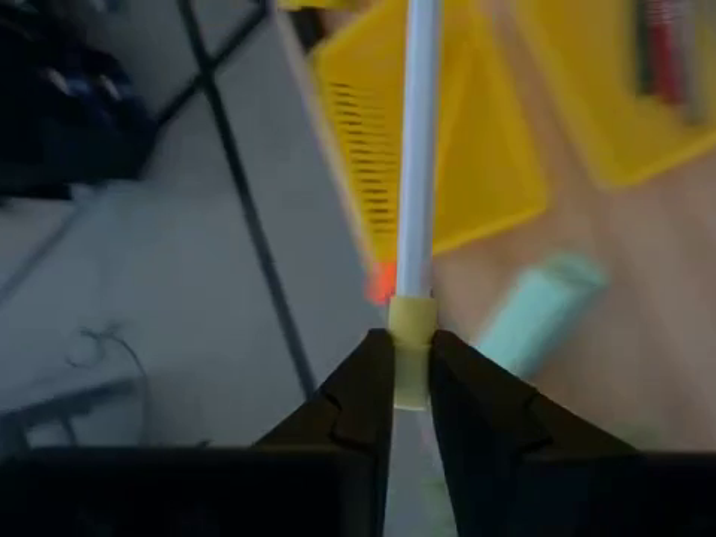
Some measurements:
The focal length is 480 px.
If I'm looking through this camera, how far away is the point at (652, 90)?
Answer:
approximately 244 millimetres
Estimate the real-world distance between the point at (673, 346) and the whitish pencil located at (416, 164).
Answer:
approximately 229 millimetres
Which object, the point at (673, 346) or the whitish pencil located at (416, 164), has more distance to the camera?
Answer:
the point at (673, 346)
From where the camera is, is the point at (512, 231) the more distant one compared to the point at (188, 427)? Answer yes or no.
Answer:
no
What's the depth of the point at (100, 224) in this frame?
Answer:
approximately 2370 millimetres
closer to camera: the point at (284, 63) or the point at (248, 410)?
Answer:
the point at (284, 63)
